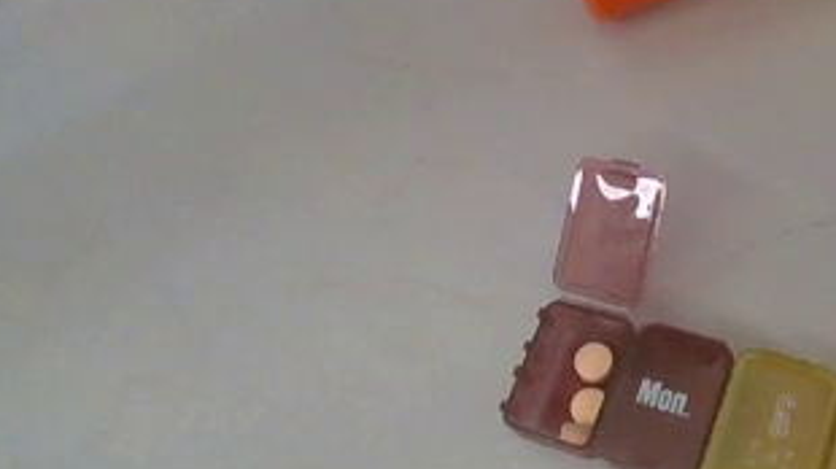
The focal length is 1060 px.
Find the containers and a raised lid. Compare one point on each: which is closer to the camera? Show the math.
Containers: pixel (732, 424), depth ≈ 26.6 cm
Raised lid: pixel (613, 225), depth ≈ 29.4 cm
Compare the depths: 26.6 < 29.4
Closer to the camera: containers
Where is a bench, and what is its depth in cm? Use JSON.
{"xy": [125, 203], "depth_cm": 38.5}
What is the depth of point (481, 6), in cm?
38.9
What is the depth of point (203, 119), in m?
0.396
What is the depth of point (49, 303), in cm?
37.1
